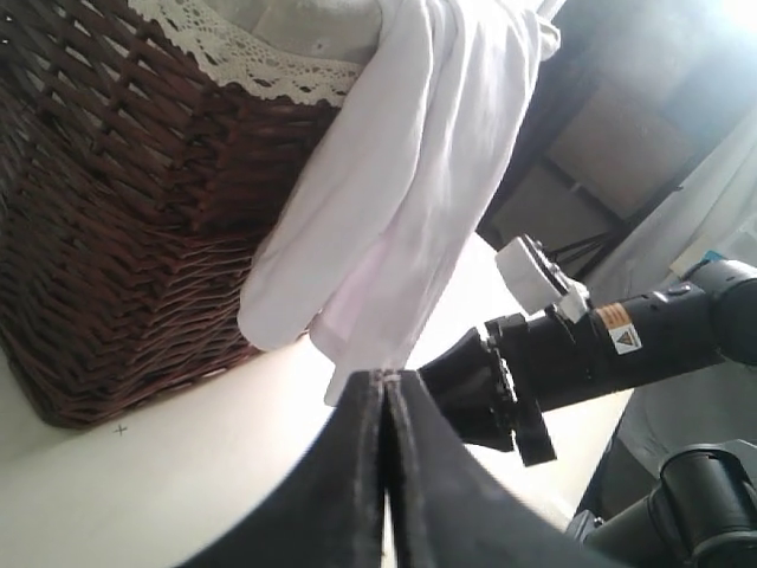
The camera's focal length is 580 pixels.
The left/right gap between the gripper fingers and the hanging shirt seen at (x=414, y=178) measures 18 millimeters to the right.
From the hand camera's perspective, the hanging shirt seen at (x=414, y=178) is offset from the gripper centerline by 4 millimeters up.
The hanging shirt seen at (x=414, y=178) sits 306 millimeters from the camera.
